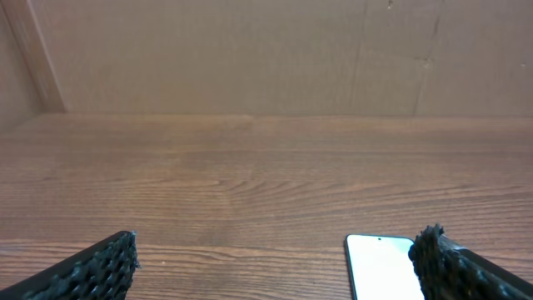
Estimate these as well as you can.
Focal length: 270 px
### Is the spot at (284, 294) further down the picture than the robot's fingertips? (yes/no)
yes

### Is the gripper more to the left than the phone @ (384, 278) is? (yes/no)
yes

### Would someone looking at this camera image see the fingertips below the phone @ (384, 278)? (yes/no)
no

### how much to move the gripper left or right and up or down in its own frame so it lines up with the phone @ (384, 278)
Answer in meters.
right by 0.114 meters, then down by 0.155 meters

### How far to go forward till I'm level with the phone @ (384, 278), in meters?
about 0.109 meters

